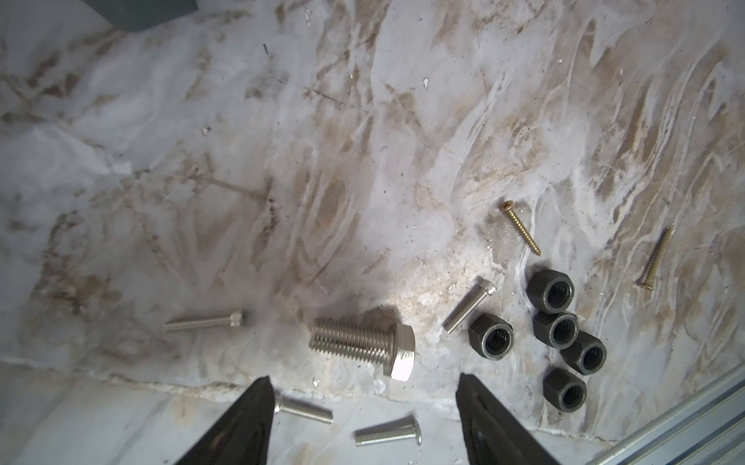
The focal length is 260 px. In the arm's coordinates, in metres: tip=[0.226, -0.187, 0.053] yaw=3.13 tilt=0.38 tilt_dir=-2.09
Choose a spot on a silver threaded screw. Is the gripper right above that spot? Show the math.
Silver threaded screw: pixel (366, 344)
Going straight down, the gripper lands at: (352, 347)
Error right in the picture ≈ 0.007 m
Error up in the picture ≈ 0.001 m
Picture right, in the arm's axes = (cos(yaw), sin(yaw)) = (cos(3.13), sin(3.13)) = (-1.000, 0.012)
Picture up, in the arm's axes = (-sin(yaw), cos(yaw)) = (-0.012, -1.000)
Move = error right * picture right + error up * picture up = 0.007 * (-1.000, 0.012) + 0.001 * (-0.012, -1.000) = (-0.007, -0.001) m
New position = tip + move = (0.226, -0.187) + (-0.007, -0.001) = (0.219, -0.188) m
Distance to move = sqrt((-0.007)^2 + (-0.001)^2) = 0.007 m
Lined up (within 0.02 m)? 0.007 < 0.02, so yes
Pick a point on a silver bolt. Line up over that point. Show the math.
Silver bolt: pixel (407, 431)
Going straight down, the gripper lands at: (352, 347)
Error right in the picture ≈ 0.034 m
Error up in the picture ≈ -0.060 m
Picture right, in the arm's axes = (cos(yaw), sin(yaw)) = (cos(3.13), sin(3.13)) = (-1.000, 0.012)
Picture up, in the arm's axes = (-sin(yaw), cos(yaw)) = (-0.012, -1.000)
Move = error right * picture right + error up * picture up = 0.034 * (-1.000, 0.012) + (-0.060) * (-0.012, -1.000) = (-0.033, 0.060) m
New position = tip + move = (0.226, -0.187) + (-0.033, 0.060) = (0.193, -0.127) m
Distance to move = sqrt((-0.033)^2 + 0.060^2) = 0.068 m
Lined up to begin with (within 0.02 m)? 0.068 >= 0.02, so no
